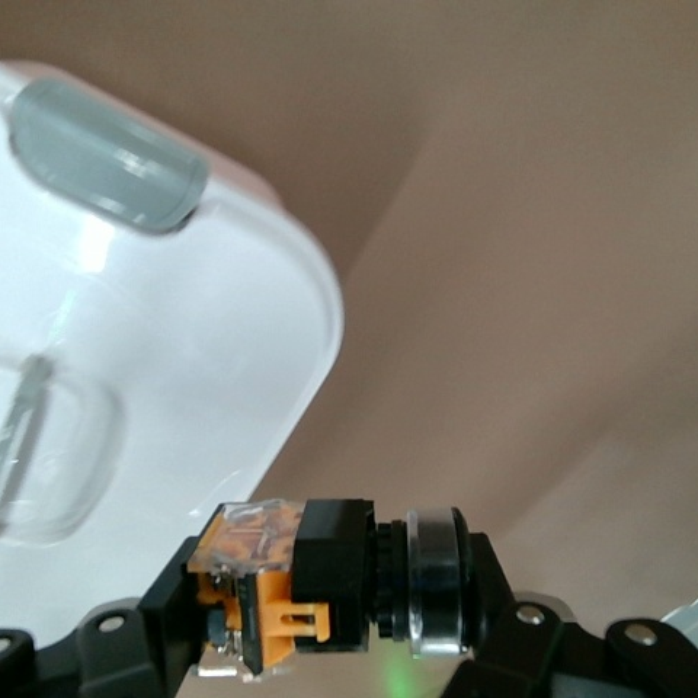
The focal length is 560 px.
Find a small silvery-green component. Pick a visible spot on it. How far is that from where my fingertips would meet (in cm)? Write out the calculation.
Where the fingertips would meet: pixel (335, 556), depth ≈ 16.4 cm
Small silvery-green component: pixel (83, 149), depth ≈ 19.7 cm
Forward = object depth − fingertip depth = 19.7 − 16.4 = 3.3 cm
Right of the fingertips ≈ -9.1 cm
Down from the fingertips ≈ -13.1 cm
Straight-line distance = √(forward² + right² + down²) = √(3.3² + (-9.1)² + (-13.1)²) = 16.3 cm
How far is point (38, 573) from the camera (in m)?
0.312
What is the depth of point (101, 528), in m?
0.300
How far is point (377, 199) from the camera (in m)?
0.384
